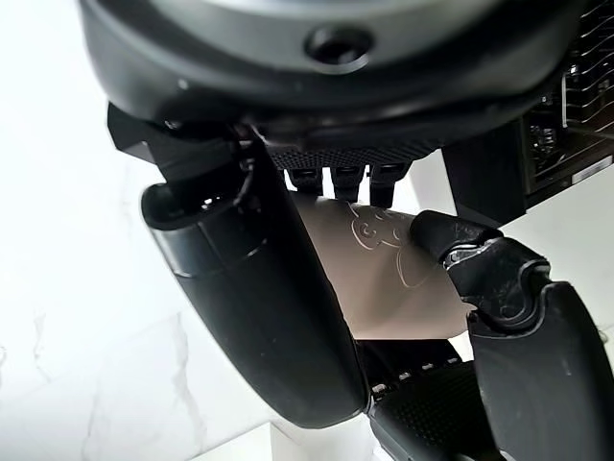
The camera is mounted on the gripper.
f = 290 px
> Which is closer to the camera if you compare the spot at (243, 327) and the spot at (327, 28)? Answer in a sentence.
The nearer one is the spot at (327, 28).
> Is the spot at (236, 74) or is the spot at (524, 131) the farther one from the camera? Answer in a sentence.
I think the spot at (524, 131).
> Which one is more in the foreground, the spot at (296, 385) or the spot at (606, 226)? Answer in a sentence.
The spot at (296, 385) is closer to the camera.
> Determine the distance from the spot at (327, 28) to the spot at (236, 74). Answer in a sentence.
The distance is about 1.4 centimetres.
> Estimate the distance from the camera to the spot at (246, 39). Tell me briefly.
4.0 centimetres or so.
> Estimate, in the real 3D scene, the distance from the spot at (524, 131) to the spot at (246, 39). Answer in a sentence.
It's about 39.9 centimetres.
